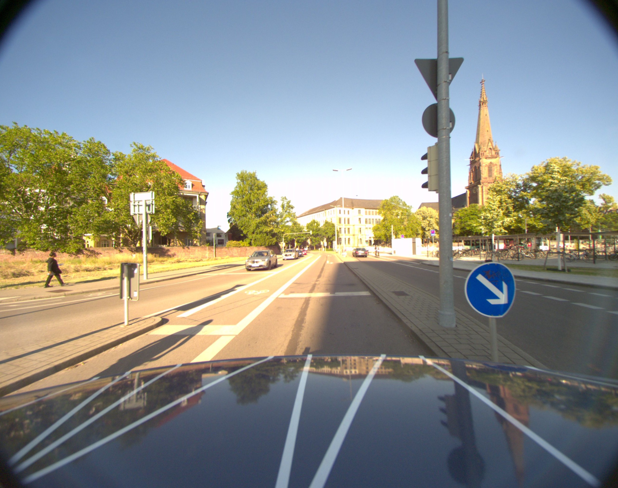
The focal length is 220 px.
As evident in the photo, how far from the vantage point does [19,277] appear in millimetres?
12874

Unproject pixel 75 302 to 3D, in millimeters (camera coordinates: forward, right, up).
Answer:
(8129, -8782, -2120)

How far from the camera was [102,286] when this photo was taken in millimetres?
11257

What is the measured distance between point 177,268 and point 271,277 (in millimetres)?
10661

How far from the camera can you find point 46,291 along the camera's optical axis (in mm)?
10001

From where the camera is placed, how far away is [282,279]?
467 inches

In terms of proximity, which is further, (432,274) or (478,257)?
(478,257)

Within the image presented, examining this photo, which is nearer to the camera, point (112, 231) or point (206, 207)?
point (112, 231)

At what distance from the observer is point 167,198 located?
113 feet

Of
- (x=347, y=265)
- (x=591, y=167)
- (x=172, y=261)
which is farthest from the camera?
(x=591, y=167)

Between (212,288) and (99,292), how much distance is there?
5057 millimetres

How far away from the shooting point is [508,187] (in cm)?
5500

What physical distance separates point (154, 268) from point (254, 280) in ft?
42.4

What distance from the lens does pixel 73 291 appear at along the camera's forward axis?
10.00 m

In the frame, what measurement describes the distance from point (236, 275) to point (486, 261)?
23508 millimetres

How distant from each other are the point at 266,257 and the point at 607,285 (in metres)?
17.4

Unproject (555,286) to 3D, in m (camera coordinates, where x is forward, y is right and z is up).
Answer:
(8.44, 9.56, -1.54)

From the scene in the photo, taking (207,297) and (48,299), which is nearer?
(207,297)

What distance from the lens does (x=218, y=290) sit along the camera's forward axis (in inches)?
373

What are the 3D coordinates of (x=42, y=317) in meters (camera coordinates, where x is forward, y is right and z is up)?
(6.23, -7.68, -2.04)

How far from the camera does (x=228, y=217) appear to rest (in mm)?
77144

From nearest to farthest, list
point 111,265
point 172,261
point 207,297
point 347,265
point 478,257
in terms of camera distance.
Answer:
1. point 207,297
2. point 347,265
3. point 111,265
4. point 172,261
5. point 478,257

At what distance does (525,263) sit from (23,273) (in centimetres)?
3660
